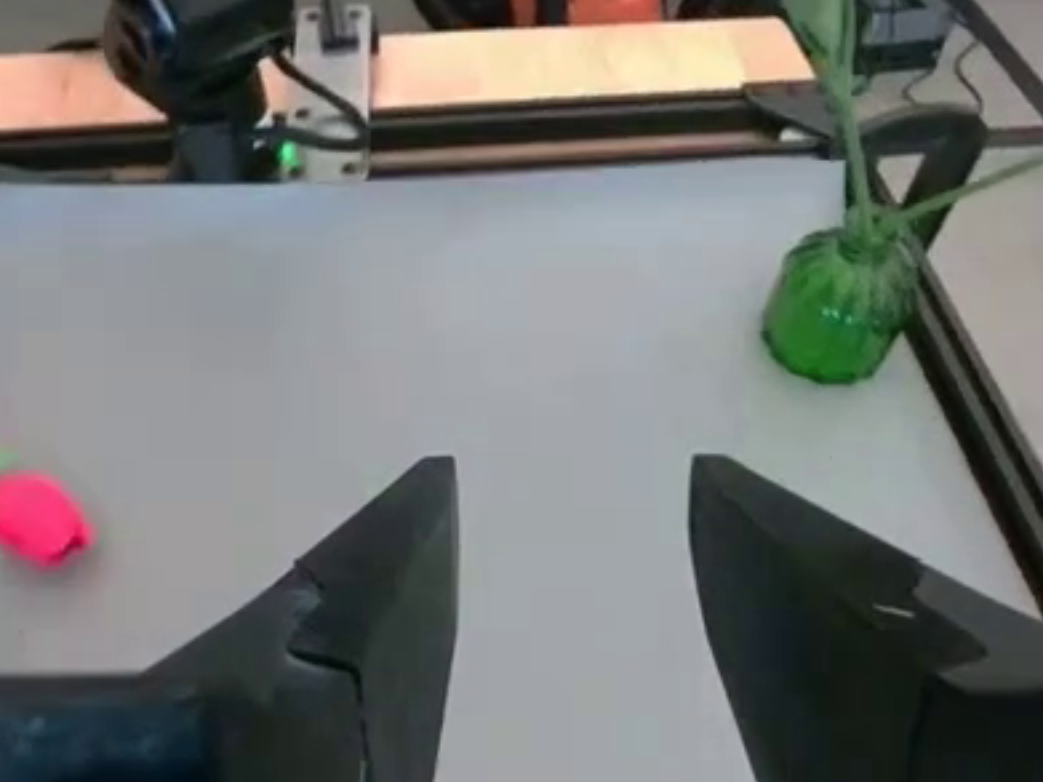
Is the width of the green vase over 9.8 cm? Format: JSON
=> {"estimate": false}
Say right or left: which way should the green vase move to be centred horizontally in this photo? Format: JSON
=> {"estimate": "left"}
